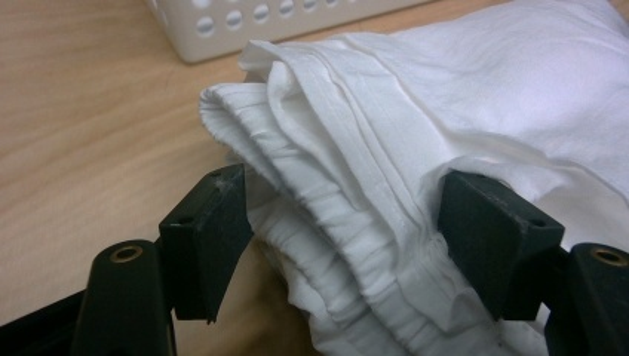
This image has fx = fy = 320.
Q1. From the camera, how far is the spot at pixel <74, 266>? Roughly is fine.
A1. 11 cm

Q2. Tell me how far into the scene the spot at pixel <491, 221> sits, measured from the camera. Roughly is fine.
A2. 8 cm

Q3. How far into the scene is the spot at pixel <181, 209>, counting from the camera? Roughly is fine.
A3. 7 cm

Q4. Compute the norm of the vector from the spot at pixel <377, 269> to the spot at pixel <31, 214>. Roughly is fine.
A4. 13 cm

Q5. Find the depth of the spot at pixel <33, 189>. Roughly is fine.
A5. 12 cm

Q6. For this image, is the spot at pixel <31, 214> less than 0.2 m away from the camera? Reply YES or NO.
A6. YES

